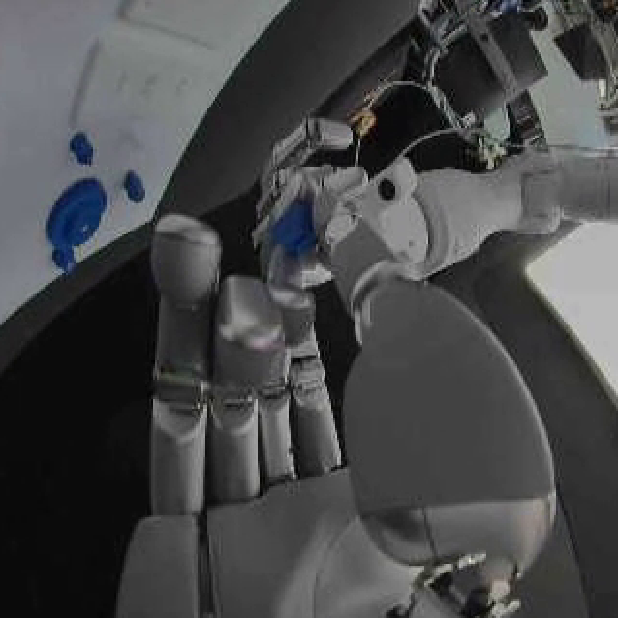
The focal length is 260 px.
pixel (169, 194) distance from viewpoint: 0.348 meters
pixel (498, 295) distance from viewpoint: 1.842 meters
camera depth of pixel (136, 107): 0.160 meters
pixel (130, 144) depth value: 0.193 meters
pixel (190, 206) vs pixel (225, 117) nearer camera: pixel (225, 117)
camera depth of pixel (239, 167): 0.518 meters
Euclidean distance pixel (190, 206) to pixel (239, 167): 0.128 meters
